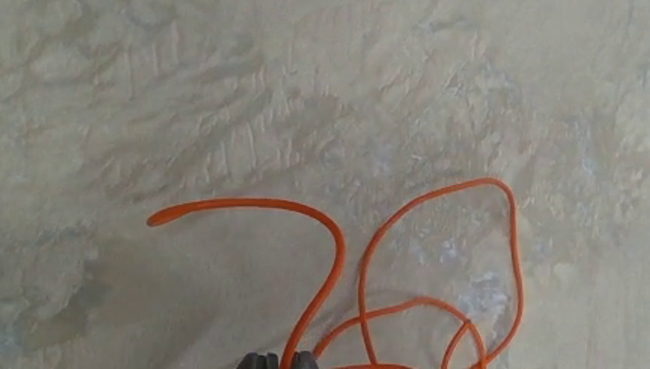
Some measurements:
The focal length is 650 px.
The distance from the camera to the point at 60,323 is 6 inches.
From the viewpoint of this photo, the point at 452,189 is 9 inches away.
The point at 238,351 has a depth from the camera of 7 inches.
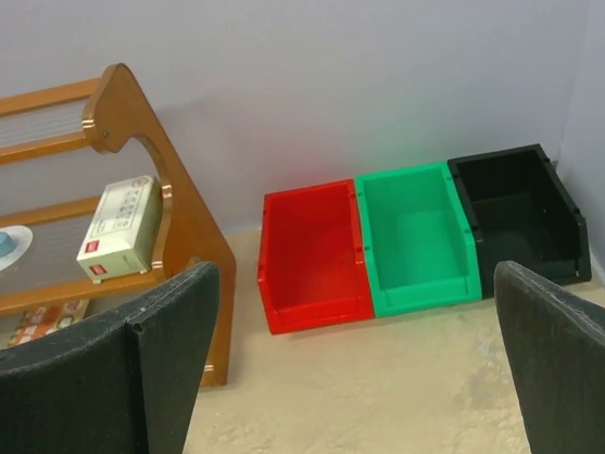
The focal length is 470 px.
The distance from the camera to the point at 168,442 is 5 inches.
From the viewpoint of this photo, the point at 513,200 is 24 inches away.
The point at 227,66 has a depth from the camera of 21 inches.
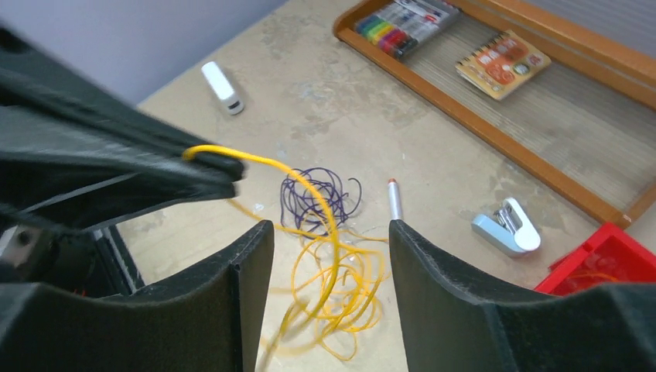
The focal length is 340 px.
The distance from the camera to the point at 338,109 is 20 inches.
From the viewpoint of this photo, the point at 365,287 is 16 inches away.
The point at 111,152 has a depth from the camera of 4 inches.
